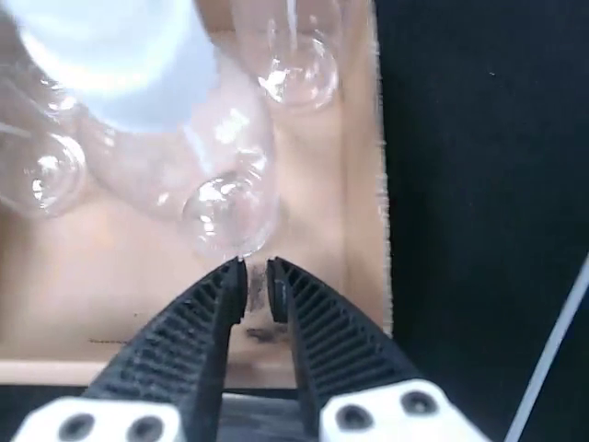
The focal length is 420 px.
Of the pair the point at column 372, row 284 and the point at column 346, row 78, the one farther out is the point at column 346, row 78.
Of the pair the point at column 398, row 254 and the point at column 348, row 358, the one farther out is the point at column 398, row 254.
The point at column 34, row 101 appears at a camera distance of 18.5 cm.
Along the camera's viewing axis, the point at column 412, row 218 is 17.5 cm out.
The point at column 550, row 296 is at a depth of 16.4 cm.
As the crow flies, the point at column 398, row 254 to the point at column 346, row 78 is 7.6 cm.
